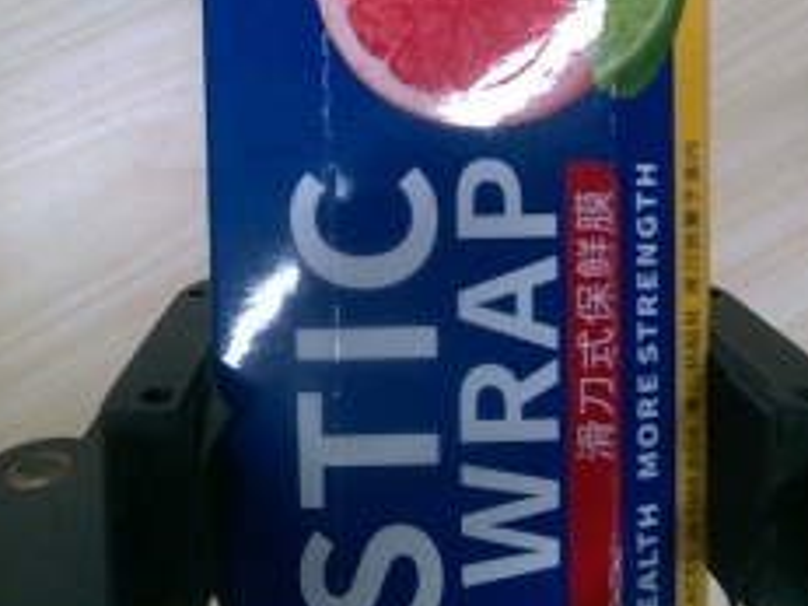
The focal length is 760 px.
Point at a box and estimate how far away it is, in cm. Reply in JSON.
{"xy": [459, 288], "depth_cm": 8.1}
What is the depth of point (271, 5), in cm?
8.0
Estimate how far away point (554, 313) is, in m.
0.082
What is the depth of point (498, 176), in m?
0.081
